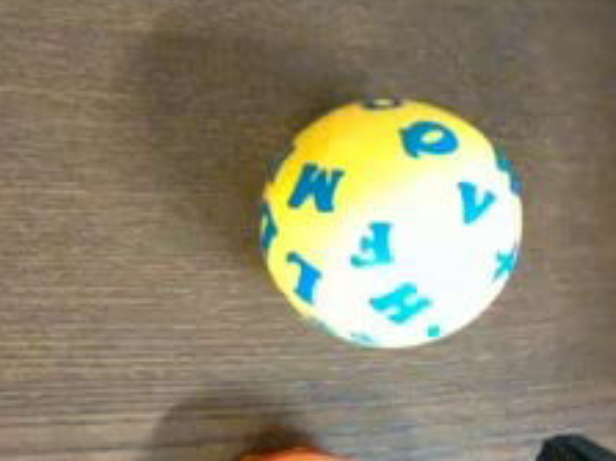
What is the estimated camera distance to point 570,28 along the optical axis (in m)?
0.32

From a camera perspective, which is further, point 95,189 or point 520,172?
point 520,172

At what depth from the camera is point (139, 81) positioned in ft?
0.87

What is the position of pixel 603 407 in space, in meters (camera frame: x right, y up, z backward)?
(0.089, -0.055, -0.310)

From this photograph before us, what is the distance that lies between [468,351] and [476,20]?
4.18 inches

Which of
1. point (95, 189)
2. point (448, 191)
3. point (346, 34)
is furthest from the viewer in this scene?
point (346, 34)

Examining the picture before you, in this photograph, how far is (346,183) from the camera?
0.22m

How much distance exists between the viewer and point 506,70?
308 mm

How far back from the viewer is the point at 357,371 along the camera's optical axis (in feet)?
0.93

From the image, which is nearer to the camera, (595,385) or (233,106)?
(233,106)

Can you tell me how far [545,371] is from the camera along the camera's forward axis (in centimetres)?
30.4

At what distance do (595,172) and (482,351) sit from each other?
71 mm

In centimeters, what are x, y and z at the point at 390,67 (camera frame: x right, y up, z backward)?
(2.5, 5.2, -29.4)

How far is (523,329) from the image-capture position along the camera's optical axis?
0.992ft

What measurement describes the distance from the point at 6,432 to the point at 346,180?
0.388ft

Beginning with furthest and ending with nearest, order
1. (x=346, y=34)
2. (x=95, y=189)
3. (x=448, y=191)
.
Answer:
(x=346, y=34), (x=95, y=189), (x=448, y=191)

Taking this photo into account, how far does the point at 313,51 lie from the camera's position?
0.29m

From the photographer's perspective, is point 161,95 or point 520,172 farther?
point 520,172

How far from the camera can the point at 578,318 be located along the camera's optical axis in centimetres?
30.9

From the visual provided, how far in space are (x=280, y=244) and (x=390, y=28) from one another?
0.318ft

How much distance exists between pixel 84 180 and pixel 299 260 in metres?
0.07

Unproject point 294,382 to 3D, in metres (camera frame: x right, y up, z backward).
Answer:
(-0.005, -0.045, -0.276)
